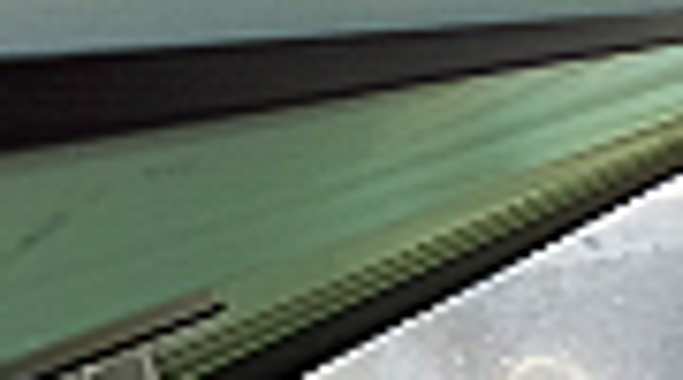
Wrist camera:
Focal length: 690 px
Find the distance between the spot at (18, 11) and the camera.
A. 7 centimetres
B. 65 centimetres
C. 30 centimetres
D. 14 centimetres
D
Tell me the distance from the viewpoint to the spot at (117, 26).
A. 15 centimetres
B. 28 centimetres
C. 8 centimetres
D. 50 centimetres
A
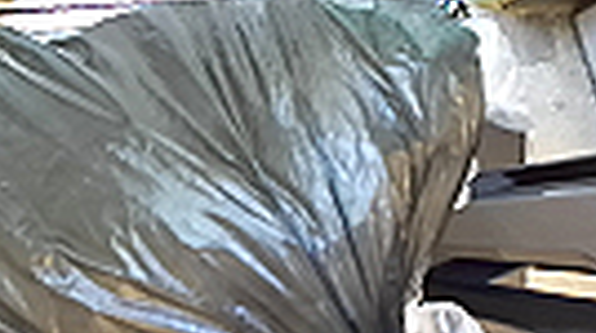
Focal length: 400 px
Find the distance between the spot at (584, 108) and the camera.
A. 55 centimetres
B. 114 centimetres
B
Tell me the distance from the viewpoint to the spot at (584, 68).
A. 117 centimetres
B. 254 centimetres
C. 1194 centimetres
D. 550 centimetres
A
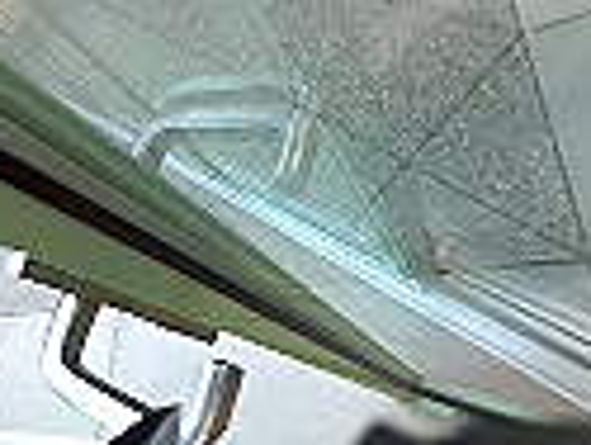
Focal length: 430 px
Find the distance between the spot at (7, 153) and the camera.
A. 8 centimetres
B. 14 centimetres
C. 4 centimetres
B
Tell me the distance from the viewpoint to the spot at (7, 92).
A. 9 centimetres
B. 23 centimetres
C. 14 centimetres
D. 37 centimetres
C
